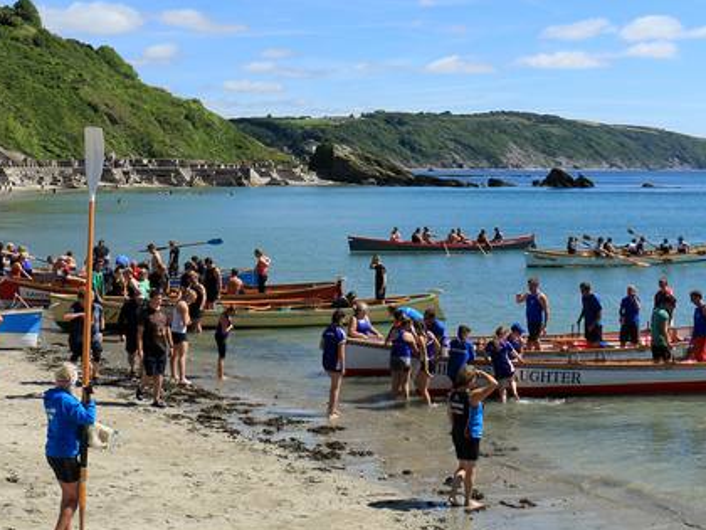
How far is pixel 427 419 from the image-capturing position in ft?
54.6

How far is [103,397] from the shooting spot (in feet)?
54.8

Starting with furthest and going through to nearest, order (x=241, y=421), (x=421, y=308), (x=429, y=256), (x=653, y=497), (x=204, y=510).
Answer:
1. (x=429, y=256)
2. (x=421, y=308)
3. (x=241, y=421)
4. (x=653, y=497)
5. (x=204, y=510)

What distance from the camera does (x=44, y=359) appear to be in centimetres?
2039

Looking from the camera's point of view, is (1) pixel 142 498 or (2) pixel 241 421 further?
(2) pixel 241 421

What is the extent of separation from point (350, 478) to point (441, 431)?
10.2ft

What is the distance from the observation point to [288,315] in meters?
26.0

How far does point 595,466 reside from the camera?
14455 millimetres

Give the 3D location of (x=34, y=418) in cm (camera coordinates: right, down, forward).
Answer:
(-454, 218, 1455)

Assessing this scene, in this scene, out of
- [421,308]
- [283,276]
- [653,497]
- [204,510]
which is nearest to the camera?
[204,510]

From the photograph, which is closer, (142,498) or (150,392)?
(142,498)

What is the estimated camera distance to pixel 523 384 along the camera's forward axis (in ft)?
61.0

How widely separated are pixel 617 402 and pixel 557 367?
1.23 meters

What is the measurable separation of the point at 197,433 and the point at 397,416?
361 cm

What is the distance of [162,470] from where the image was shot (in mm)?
12498

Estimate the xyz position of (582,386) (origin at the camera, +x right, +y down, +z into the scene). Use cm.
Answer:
(413, 218, 1868)

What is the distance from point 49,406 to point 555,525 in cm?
595

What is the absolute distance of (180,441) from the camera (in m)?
14.2

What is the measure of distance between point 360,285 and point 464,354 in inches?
947

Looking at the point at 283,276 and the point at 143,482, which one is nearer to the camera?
the point at 143,482

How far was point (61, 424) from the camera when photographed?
341 inches

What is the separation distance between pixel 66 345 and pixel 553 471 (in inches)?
493

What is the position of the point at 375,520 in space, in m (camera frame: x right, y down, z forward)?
(0.24, 2.78, 11.25)
